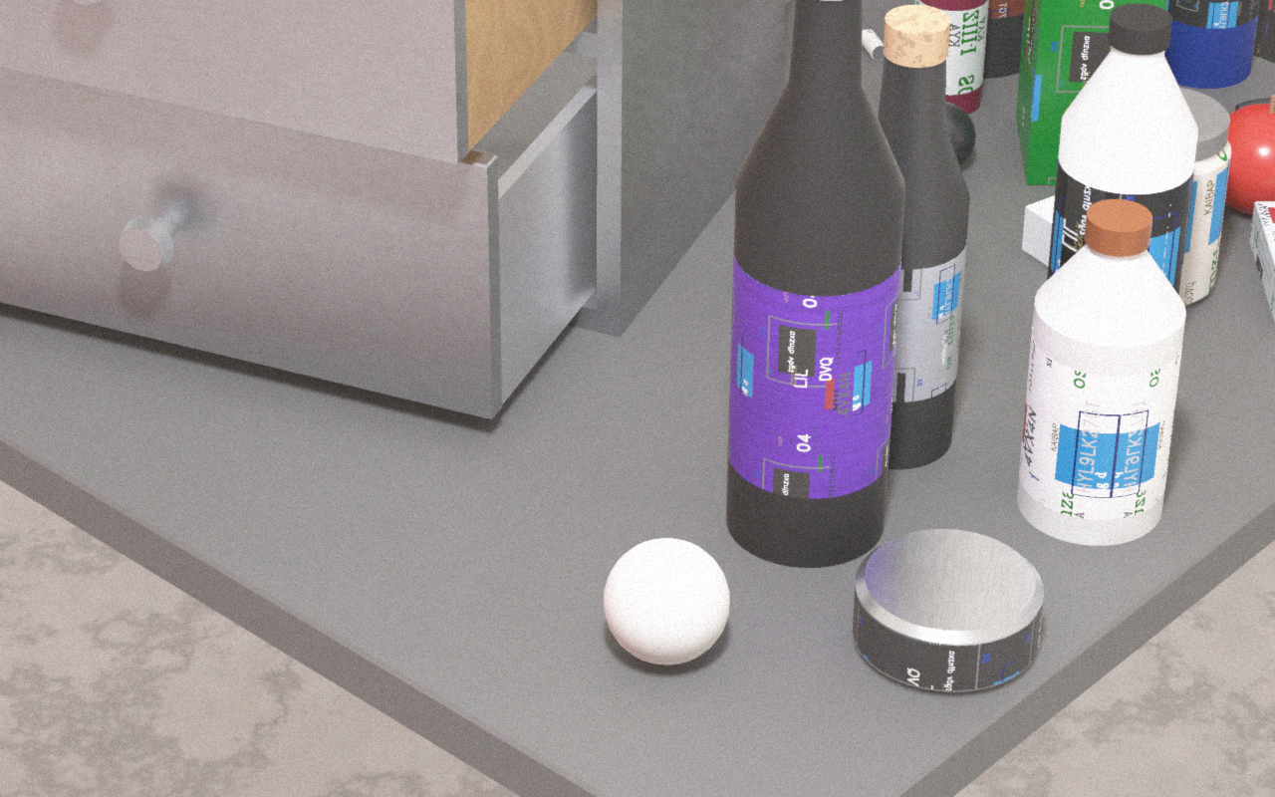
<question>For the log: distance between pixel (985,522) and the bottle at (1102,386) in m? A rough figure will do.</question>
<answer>0.1</answer>
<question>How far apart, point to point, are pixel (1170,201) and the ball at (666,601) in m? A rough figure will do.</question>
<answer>0.4</answer>
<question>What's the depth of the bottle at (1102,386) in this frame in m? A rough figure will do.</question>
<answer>1.5</answer>
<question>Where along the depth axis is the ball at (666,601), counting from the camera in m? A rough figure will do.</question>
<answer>1.4</answer>
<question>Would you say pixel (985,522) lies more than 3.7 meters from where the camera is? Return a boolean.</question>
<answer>False</answer>
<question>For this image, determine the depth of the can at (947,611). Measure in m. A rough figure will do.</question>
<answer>1.4</answer>
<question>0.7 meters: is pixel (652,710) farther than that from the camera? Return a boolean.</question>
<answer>True</answer>
